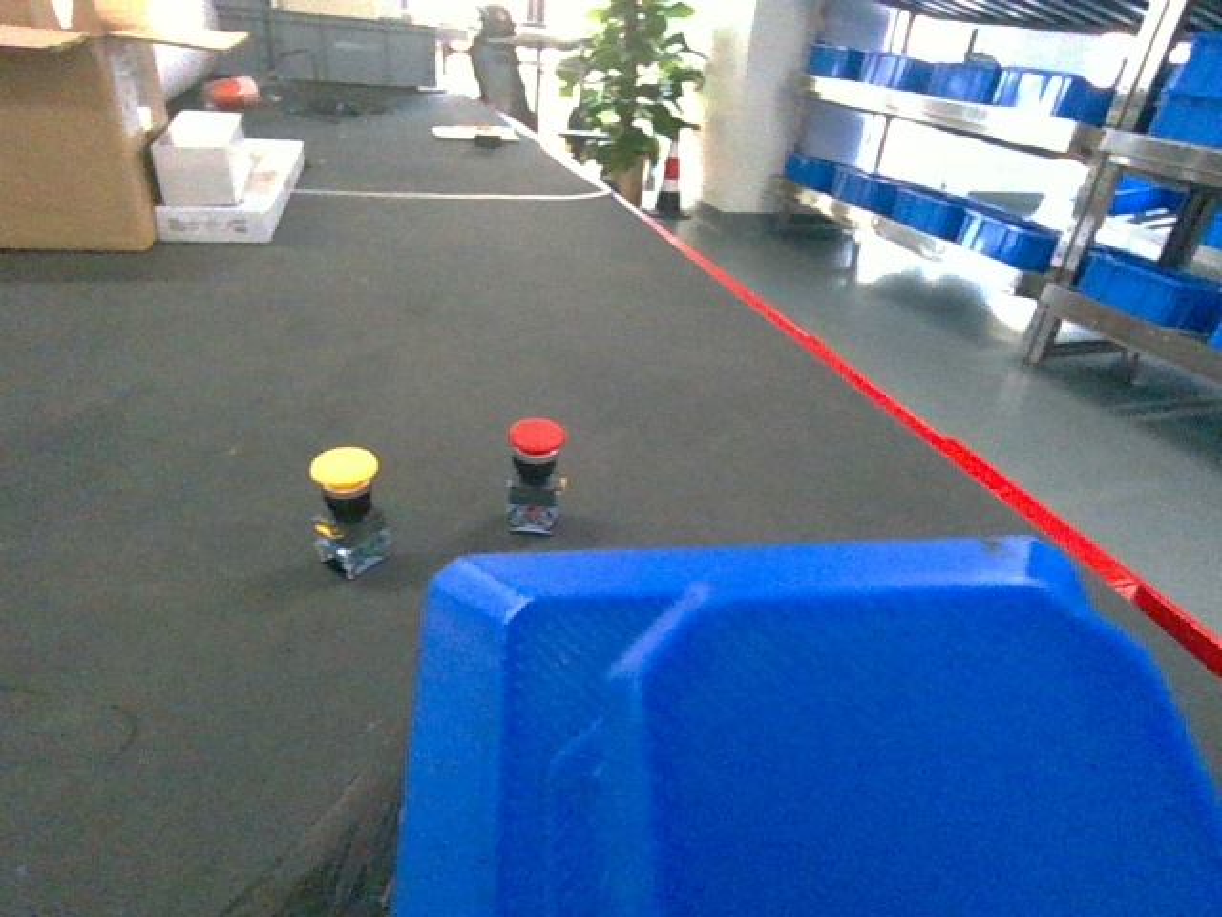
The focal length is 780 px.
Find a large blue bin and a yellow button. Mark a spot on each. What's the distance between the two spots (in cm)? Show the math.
Large blue bin: at (909, 730), depth ≈ 6.2 cm
Yellow button: at (340, 469), depth ≈ 47.2 cm
Difference in the image plane ≈ 20.0 cm
Depth difference = 47.2 − 6.2 = 41.0 cm
Straight-line distance = √(difference in the image plane² + depth difference²) = √(20.0² + 41.0²) = 45.6 cm
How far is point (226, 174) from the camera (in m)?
1.040
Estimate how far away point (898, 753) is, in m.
0.061
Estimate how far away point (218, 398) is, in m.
0.701
